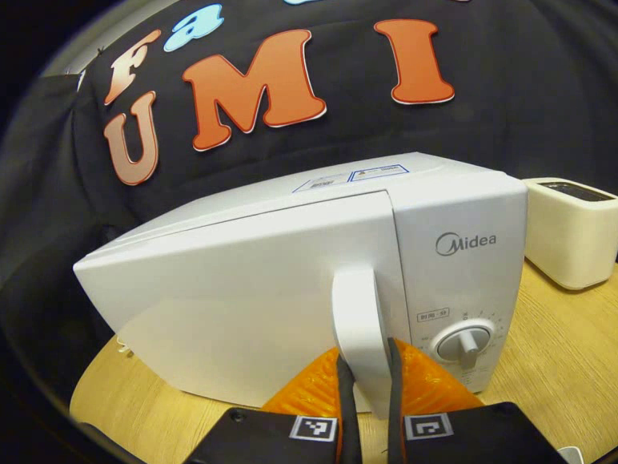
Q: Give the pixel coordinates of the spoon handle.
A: I can't see the spoon handle here.
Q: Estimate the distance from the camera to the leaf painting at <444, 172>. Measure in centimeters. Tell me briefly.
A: I can't spot any leaf painting.
Q: Is there a vertical white door handle in this image?
A: yep
Q: The spot at <419, 247> nearer to the lens than the spot at <234, 282>?
A: yep
Q: Say which is more distant from the camera: the spot at <302, 261> or the spot at <511, 148>. Tell me briefly.
A: The spot at <511, 148>, by depth.
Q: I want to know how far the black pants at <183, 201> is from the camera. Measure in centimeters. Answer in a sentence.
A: I don't see the black pants anywhere in the frame.
Q: Estimate depth: the white microwave at <237, 303>. Measure in centimeters. Tell me briefly.
A: 14.0 cm.
